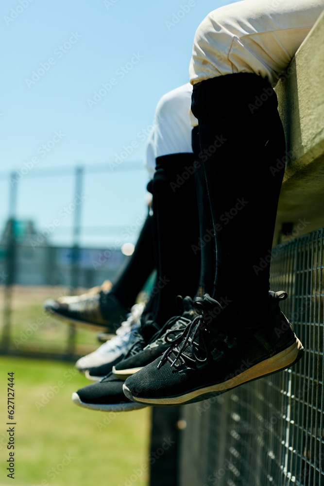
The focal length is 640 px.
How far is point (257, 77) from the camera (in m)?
0.934
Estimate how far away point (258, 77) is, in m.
0.935
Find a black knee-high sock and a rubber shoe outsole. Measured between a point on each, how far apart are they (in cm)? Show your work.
Black knee-high sock: at (240, 180), depth ≈ 92.9 cm
Rubber shoe outsole: at (230, 384), depth ≈ 96.7 cm
Offset in the image plane ≈ 30.4 cm
Depth offset = 96.7 - 92.9 = 3.8 cm
Straight-line distance = √(offset in the image plane² + depth offset²) = √(30.4² + 3.8²) = 30.6 cm
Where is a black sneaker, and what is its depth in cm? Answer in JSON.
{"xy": [216, 357], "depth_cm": 95.9}
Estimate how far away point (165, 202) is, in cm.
119.2
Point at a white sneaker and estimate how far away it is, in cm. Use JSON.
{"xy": [113, 345], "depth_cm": 138.1}
